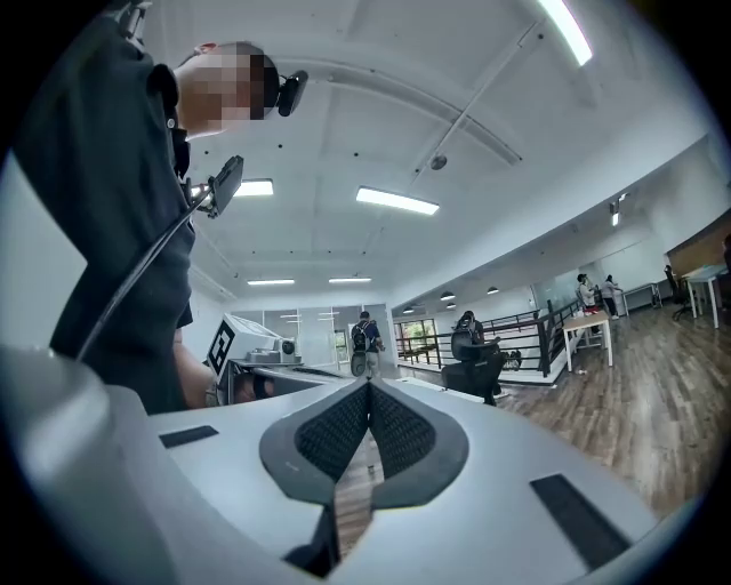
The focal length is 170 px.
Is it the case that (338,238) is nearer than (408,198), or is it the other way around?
(408,198)

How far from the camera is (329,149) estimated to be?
192.8cm

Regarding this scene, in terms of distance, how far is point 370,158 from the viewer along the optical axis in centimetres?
215.7

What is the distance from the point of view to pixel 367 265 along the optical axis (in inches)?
223.73

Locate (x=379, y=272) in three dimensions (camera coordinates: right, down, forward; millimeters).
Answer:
(382, -734, 6056)

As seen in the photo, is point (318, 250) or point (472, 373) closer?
point (472, 373)

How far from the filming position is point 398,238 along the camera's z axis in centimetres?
430.7

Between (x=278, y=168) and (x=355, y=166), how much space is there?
116.3 cm

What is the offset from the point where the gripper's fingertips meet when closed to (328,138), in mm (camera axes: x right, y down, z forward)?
(-522, -2066, 1669)

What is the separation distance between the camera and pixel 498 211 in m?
2.39

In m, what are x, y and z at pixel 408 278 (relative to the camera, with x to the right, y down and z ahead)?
(1.202, -0.459, 5.183)

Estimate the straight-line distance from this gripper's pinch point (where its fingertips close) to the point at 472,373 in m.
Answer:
1.30

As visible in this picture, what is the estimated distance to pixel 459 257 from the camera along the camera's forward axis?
3337 millimetres

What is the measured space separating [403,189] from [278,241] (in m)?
3.05

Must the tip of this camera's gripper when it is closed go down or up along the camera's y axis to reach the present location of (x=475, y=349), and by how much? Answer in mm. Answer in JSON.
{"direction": "down", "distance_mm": 299}

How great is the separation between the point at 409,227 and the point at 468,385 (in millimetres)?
3606

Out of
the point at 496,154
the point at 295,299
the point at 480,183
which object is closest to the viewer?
the point at 496,154

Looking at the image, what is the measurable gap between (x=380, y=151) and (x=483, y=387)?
301.5 cm

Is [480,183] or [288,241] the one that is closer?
[480,183]

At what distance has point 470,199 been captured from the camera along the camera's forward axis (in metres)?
2.90

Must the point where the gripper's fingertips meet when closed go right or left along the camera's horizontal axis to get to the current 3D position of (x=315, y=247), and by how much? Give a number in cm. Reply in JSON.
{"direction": "left", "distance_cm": 137.9}

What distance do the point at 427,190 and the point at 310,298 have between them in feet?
14.29

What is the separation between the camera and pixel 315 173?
2279 millimetres

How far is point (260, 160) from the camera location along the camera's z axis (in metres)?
1.84

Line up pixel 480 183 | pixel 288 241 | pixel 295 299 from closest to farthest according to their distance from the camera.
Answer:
pixel 480 183
pixel 288 241
pixel 295 299

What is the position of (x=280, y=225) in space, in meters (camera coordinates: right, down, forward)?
(-1.880, -1.436, 3.297)

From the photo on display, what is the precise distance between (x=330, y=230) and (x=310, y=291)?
232.6cm
